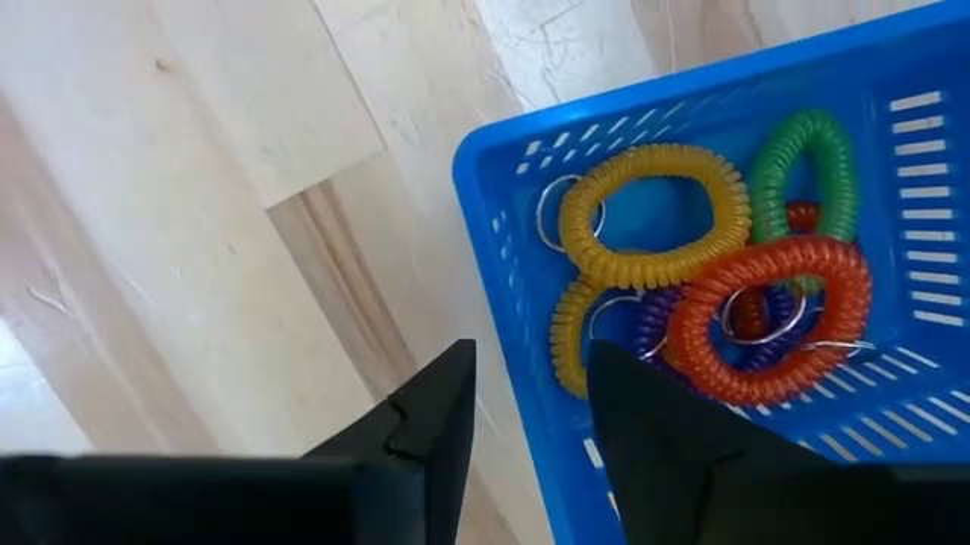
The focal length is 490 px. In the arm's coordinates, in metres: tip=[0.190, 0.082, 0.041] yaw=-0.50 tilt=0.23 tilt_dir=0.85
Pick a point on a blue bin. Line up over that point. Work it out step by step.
Blue bin: at (901, 108)
Where the gripper would land: (533, 358)
Offset right in the picture ~ 0.121 m
Offset up in the picture ~ 0.064 m
Picture right, in the arm's axes = (cos(yaw), sin(yaw)) = (cos(-0.50), sin(-0.50)) = (0.878, -0.479)
Picture up, in the arm's axes = (-sin(yaw), cos(yaw)) = (0.479, 0.878)
Move = offset right * picture right + offset up * picture up = 0.121 * (0.878, -0.479) + 0.064 * (0.479, 0.878) = (0.137, -0.002) m
Goal = tip + move = (0.190, 0.082) + (0.137, -0.002) = (0.327, 0.080) m
Length of the move = sqrt(0.137**2 + (-0.002)**2) = 0.137 m
Already lined up (within 0.02 m)? 0.137 >= 0.02, so no
